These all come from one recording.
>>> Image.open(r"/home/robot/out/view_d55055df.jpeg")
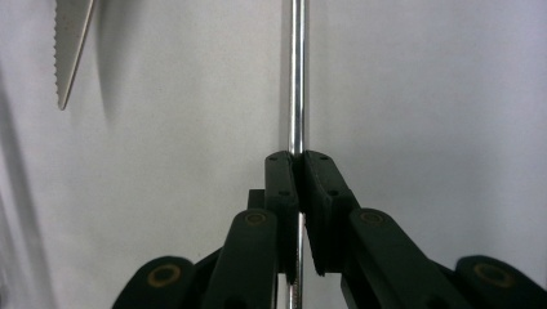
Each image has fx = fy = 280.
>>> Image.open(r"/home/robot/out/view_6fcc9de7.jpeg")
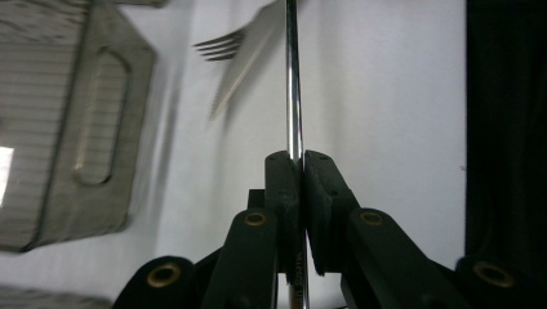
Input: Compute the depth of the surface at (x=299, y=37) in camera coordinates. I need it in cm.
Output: 22.1 centimeters
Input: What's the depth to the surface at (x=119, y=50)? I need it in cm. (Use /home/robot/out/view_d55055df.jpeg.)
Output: 10.9 centimeters
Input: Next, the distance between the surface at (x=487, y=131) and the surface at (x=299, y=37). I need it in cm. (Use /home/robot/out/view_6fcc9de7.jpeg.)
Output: 15.3 centimeters
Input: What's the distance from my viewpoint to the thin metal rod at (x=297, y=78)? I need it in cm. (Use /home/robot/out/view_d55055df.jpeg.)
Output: 10.6 centimeters
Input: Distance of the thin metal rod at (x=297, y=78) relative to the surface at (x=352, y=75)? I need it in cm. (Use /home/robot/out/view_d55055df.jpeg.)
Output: 2.1 centimeters
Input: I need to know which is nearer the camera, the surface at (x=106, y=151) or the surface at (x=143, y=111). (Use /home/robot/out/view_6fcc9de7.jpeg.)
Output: the surface at (x=106, y=151)
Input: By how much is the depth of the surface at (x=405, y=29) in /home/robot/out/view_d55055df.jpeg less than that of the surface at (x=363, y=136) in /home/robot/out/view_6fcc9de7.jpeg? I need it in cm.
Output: 10.1 centimeters
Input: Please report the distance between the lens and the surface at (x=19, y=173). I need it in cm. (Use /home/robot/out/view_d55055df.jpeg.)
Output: 11.8 centimeters
